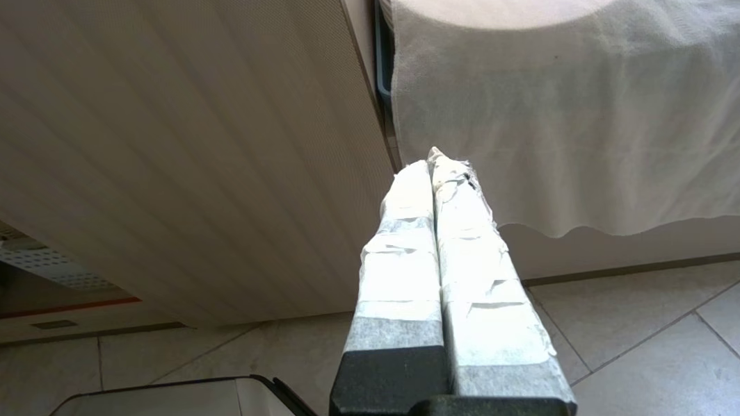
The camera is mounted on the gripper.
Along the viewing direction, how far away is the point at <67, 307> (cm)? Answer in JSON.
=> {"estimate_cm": 78.4}
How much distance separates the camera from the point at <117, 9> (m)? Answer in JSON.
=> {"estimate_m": 0.267}
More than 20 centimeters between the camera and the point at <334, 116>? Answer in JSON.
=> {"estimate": true}
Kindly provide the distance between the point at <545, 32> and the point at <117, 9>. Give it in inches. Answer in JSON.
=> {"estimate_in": 11.3}
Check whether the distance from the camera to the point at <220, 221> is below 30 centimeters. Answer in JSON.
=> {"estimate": false}
